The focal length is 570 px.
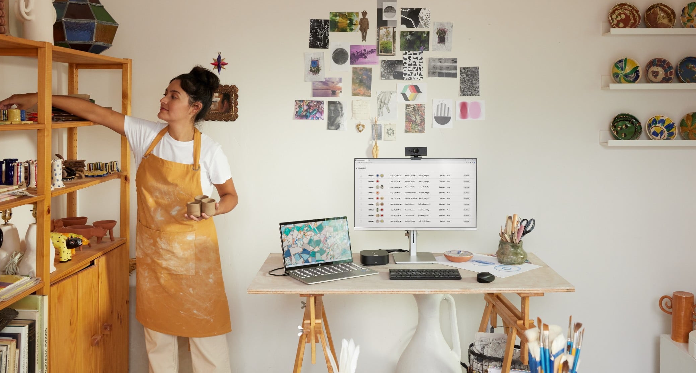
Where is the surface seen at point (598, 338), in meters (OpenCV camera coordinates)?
(1.33, 0.80, 3.02)

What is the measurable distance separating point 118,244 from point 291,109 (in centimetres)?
107

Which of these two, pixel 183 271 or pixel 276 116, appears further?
pixel 276 116

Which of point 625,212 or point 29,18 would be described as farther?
point 625,212

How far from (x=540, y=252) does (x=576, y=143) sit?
0.60 meters

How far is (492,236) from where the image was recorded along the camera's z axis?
301 cm

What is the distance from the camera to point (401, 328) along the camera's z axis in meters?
3.05

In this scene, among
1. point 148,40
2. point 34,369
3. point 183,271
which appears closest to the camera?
point 34,369

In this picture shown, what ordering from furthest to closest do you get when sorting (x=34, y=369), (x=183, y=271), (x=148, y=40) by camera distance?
(x=148, y=40), (x=183, y=271), (x=34, y=369)

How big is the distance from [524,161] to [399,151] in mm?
657

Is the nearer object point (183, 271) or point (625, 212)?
point (183, 271)

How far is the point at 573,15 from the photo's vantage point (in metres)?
2.90

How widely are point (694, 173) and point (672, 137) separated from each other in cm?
24

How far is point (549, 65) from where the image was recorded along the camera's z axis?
292cm

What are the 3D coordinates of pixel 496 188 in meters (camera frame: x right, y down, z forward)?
(0.78, 0.01, 2.99)

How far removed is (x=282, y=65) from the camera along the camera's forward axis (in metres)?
2.92

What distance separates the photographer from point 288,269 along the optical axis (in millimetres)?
2458

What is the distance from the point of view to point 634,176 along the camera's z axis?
296 centimetres

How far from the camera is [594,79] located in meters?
2.92

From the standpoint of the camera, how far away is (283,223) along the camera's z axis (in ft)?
8.14

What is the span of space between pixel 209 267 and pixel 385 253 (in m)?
0.79

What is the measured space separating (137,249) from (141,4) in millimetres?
1261

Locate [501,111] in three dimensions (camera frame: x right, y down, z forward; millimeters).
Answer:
(794, -386, 2948)
